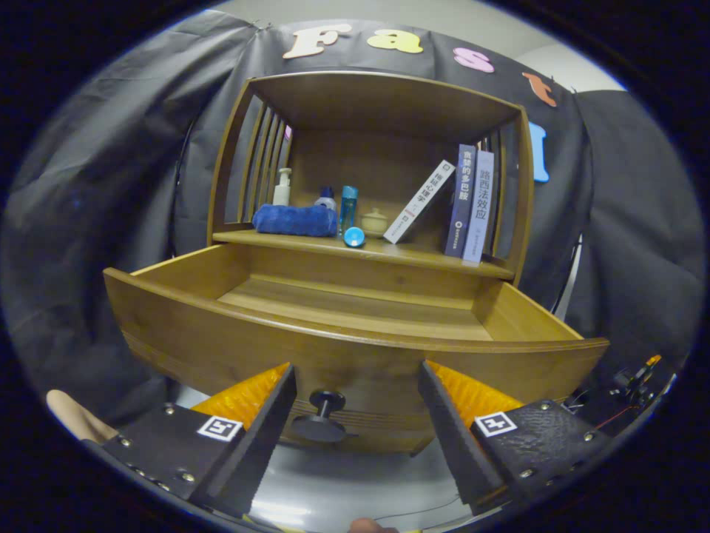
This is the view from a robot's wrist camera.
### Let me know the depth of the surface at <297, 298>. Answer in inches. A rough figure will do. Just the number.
17

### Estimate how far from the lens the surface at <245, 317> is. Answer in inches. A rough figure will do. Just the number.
5

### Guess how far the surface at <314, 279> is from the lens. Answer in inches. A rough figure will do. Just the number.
19

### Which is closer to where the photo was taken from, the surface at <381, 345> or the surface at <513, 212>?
surface at <381, 345>

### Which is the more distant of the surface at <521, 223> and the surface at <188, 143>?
surface at <188, 143>

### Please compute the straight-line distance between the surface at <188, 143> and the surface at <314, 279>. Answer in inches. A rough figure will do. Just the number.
28

